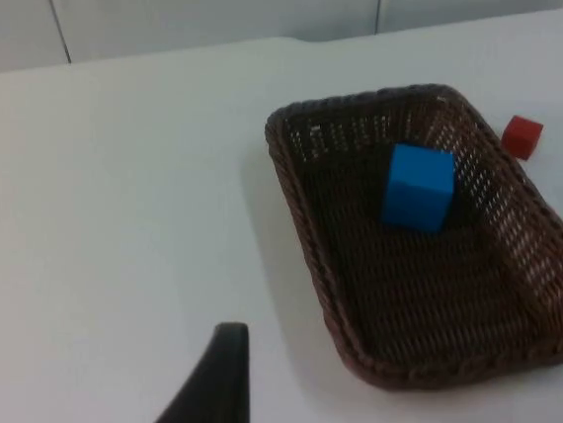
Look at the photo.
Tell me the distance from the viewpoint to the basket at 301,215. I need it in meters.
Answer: Approximately 0.462 m
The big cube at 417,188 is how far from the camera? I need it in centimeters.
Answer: Approximately 48.8 cm
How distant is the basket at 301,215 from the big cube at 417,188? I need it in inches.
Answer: Approximately 4.0 in
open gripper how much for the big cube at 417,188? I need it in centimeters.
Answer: Approximately 5.1 cm
